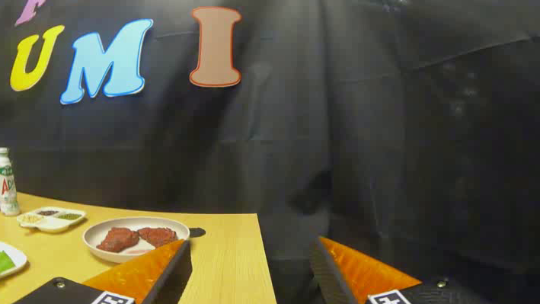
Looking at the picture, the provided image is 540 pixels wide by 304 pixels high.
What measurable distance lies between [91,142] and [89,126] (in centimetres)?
5.7

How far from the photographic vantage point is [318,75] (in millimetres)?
667

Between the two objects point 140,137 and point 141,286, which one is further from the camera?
point 140,137

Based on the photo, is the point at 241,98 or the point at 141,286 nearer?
the point at 141,286

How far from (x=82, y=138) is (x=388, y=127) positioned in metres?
0.882

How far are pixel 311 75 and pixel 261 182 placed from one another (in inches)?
14.40

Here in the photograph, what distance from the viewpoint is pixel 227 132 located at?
2.124 feet

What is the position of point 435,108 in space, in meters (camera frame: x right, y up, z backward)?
(0.449, 0.129, -0.558)

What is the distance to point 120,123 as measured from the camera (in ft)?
2.046

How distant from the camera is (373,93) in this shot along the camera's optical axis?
0.604 metres

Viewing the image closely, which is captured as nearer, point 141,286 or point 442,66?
point 141,286

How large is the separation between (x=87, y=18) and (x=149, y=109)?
528 mm

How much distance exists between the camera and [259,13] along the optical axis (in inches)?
26.08

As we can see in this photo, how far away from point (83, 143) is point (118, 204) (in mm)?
243

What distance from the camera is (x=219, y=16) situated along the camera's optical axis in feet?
2.113

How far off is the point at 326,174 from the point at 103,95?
0.711 metres

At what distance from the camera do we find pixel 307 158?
2.207ft

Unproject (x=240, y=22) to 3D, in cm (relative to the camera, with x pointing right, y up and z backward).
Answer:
(-8.5, 44.7, -65.5)

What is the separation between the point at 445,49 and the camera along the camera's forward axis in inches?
19.96

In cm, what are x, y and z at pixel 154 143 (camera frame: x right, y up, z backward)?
(-31.6, 2.5, -63.5)

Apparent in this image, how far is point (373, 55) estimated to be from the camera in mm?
603
